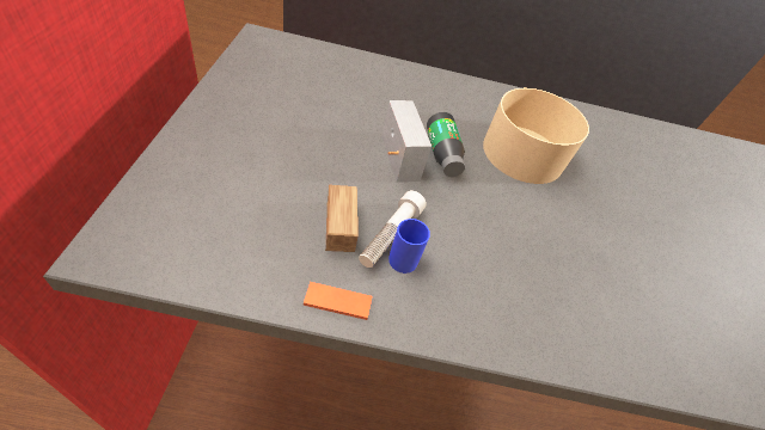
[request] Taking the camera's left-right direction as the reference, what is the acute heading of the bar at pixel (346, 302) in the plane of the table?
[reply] 10°
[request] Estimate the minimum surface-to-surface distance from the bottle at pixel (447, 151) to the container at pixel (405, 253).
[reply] 13.8 cm
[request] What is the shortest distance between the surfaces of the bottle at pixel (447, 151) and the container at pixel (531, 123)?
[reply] 4.9 cm
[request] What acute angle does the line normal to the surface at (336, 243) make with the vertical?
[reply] 90°
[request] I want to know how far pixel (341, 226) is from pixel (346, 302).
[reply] 8.5 cm
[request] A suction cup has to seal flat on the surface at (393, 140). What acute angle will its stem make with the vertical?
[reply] 89°
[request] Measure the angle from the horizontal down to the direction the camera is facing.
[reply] 49°
